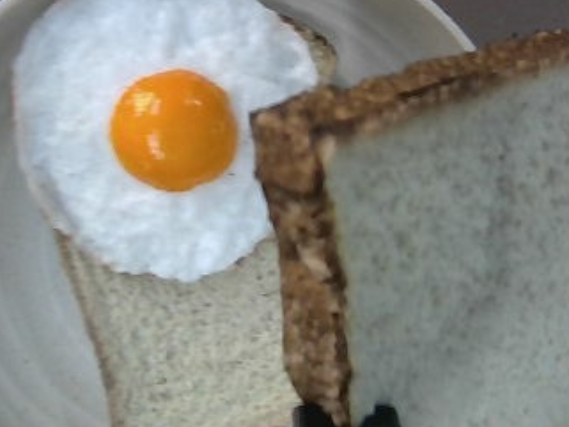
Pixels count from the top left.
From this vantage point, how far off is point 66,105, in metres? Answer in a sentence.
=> It's 0.229 meters away.
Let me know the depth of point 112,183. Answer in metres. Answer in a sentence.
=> It's 0.235 meters away.
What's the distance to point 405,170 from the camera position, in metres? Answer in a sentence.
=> It's 0.142 meters away.
